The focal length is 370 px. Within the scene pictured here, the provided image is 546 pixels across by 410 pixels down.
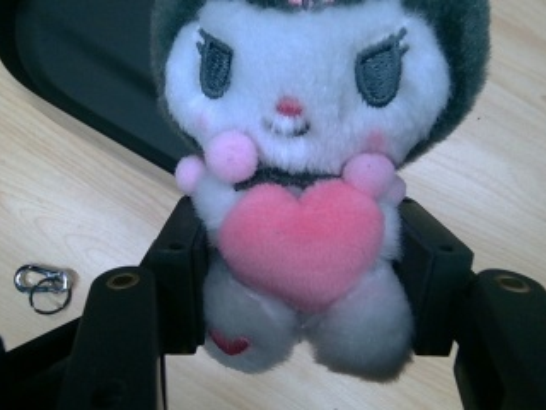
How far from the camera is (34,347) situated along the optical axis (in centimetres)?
6.2

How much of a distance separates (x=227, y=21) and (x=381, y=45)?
0.030 m

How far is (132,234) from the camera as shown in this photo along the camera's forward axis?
0.984 ft

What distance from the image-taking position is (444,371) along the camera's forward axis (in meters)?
0.292

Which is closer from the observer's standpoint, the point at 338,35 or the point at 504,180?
the point at 338,35

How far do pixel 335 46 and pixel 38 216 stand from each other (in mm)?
314

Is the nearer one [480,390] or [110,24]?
[480,390]

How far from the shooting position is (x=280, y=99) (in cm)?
7.4

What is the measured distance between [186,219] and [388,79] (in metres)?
0.054

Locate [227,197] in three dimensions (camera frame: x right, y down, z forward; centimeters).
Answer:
(-1.0, -0.2, 8.3)

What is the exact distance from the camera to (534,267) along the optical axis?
0.962 feet

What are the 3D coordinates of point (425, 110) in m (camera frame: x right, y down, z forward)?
(0.031, -0.019, 0.076)

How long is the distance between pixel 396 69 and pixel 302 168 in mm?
27

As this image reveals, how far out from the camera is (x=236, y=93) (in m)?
0.076

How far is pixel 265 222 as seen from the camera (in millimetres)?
76

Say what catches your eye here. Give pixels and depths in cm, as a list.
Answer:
- small plush toy (299, 146): 7.7 cm

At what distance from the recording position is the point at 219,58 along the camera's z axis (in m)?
0.074

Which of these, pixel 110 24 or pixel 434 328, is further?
pixel 110 24
